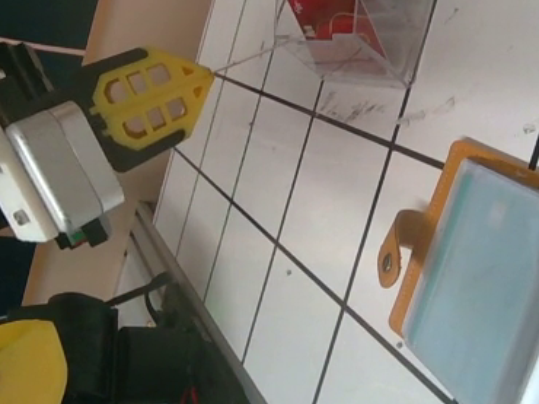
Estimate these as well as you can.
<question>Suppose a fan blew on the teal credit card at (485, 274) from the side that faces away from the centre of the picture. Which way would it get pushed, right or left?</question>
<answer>Left</answer>
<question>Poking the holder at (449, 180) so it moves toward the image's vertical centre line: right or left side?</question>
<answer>Right</answer>
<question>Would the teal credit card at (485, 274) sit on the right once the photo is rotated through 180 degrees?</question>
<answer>No</answer>
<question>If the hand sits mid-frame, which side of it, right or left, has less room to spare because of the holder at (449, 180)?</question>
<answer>Right</answer>
